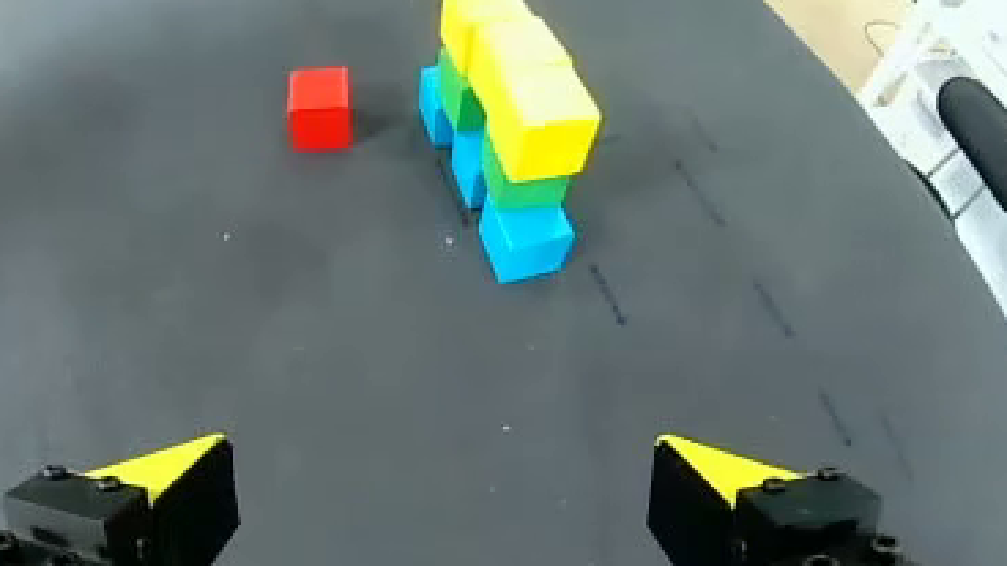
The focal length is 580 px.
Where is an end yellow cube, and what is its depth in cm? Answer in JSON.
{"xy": [510, 50], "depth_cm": 21.1}
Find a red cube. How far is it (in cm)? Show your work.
Location: (321, 118)
Edge pixels: (320, 69), (320, 149)
Apparent size = 149 − 69 = 80 px
Real size ≈ 4.1 cm
Distance = focal length × real size / apparent size = 580 × 4.1 / 80 = 29.7 cm
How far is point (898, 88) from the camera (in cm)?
126.0
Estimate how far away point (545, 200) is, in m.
0.24
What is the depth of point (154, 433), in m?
0.20
